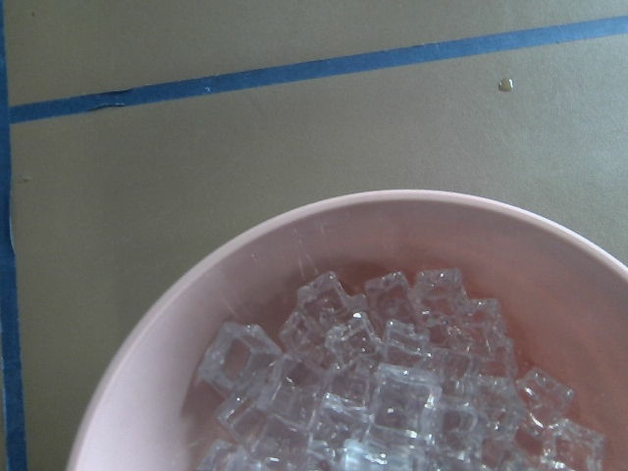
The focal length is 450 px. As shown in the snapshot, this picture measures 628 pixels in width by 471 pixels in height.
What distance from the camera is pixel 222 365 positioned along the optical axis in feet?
0.61

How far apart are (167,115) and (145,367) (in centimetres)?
15.1

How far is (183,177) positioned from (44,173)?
2.94 inches

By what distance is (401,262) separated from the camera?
19.2cm

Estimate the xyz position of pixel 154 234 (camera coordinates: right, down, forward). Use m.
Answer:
(-0.085, 0.000, 0.240)

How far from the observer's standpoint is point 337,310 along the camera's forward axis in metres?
0.20

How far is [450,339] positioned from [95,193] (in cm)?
19.4

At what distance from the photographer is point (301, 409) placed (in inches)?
7.22

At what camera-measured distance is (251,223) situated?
24.1cm

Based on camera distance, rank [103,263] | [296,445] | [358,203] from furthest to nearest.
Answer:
1. [103,263]
2. [296,445]
3. [358,203]

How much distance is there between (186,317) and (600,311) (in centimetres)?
13.9

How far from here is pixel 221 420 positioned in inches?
7.46

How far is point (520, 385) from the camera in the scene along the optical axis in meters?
0.19

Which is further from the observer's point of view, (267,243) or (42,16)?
(42,16)

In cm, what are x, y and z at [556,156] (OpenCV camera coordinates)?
(13.1, -4.2, 24.6)

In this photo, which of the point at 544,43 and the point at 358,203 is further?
the point at 544,43

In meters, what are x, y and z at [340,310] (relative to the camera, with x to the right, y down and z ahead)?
(0.011, 0.033, 0.197)

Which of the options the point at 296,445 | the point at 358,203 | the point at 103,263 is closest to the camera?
the point at 358,203

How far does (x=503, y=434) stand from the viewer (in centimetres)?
18.3

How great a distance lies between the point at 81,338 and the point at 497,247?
0.668ft

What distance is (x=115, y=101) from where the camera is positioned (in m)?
0.25

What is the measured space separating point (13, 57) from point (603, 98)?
12.99 inches
